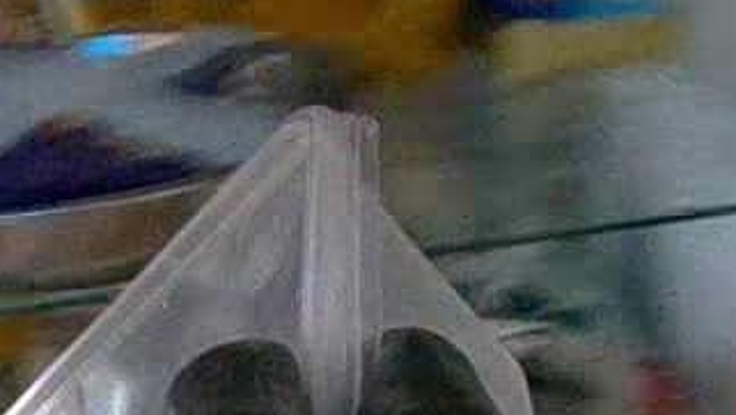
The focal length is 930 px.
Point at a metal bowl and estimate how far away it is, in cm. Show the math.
Location: (83, 244)
Edges: (27, 211), (36, 288)
Size in pixels = sqrt((36 - 27)^2 + (288 - 211)^2) = 78 px
Actual size: about 1.9 cm
Distance = focal length * actual size / size in pixels = 930 * 1.9 / 78 = 22.7 cm
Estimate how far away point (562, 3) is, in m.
0.33
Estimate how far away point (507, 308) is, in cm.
34.7
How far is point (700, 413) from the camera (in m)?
0.36
